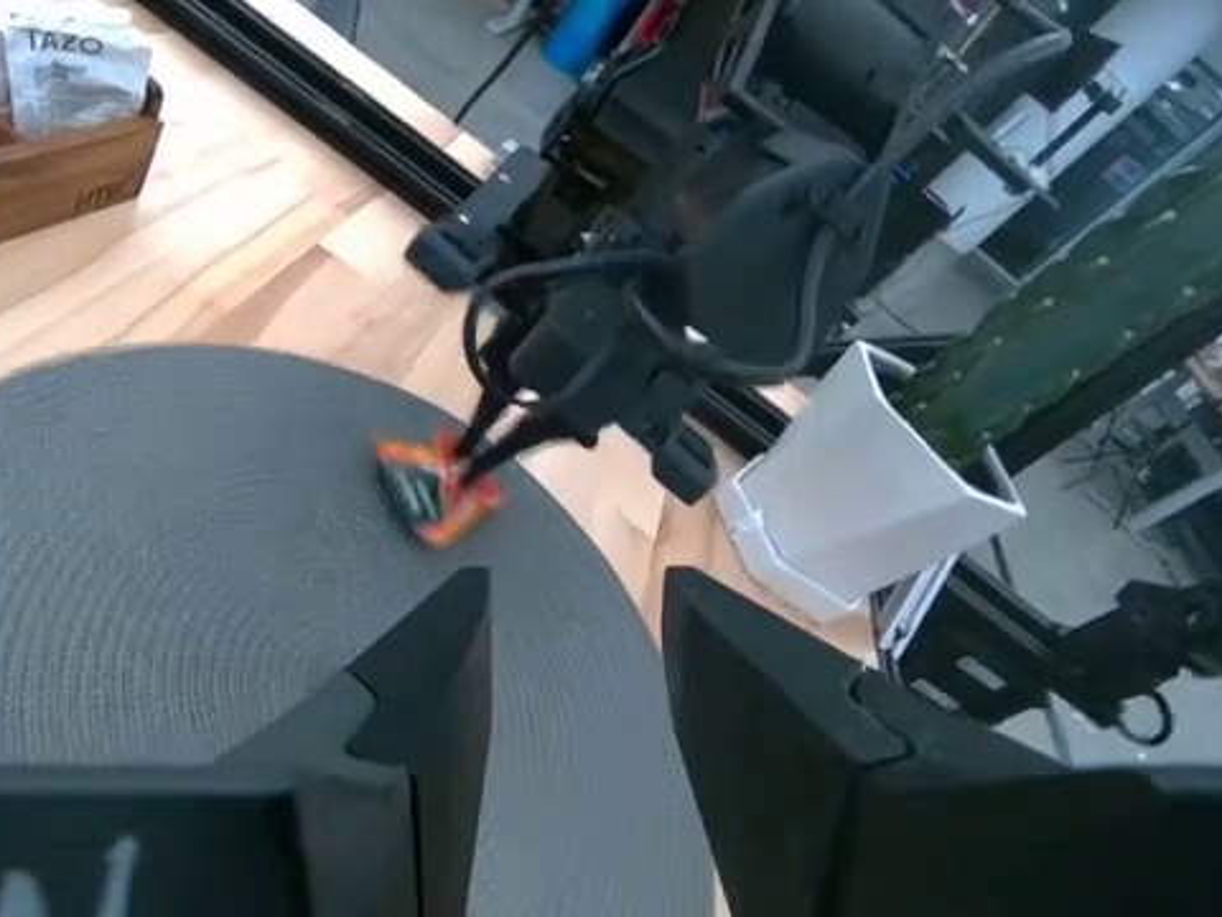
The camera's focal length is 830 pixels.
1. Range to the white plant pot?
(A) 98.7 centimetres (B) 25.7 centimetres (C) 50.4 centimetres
(C) 50.4 centimetres
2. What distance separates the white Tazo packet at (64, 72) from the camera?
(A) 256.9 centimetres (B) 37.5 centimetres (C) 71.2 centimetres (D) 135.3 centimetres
(B) 37.5 centimetres
